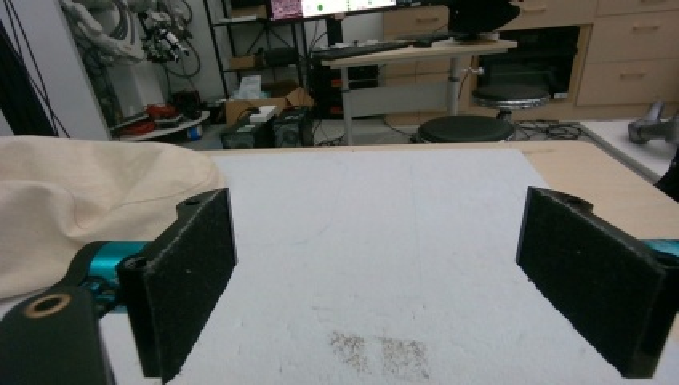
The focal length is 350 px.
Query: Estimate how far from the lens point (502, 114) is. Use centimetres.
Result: 155.4 cm
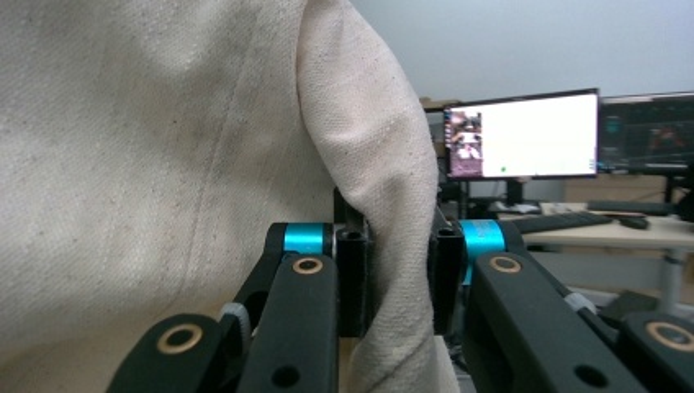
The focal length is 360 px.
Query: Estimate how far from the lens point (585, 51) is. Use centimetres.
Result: 246.6 cm
